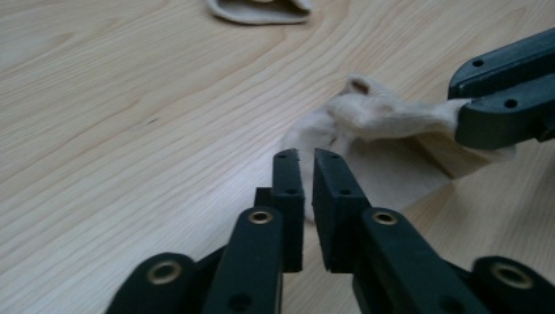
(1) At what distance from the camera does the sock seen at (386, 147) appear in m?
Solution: 0.161 m
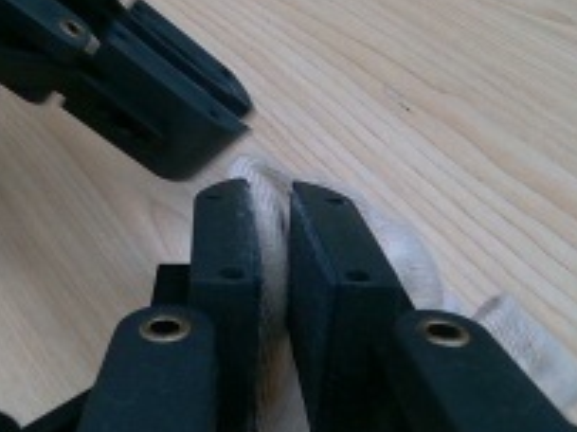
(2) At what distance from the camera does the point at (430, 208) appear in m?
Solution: 0.212 m
